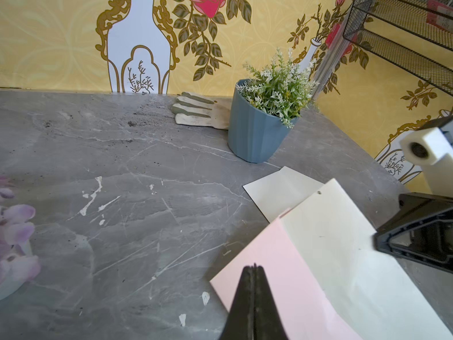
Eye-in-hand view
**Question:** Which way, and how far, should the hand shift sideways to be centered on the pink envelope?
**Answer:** Right 6.3cm.

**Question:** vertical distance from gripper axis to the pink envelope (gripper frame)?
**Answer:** Down 13.5cm.

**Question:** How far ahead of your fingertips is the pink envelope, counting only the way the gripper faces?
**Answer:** 4.9cm.

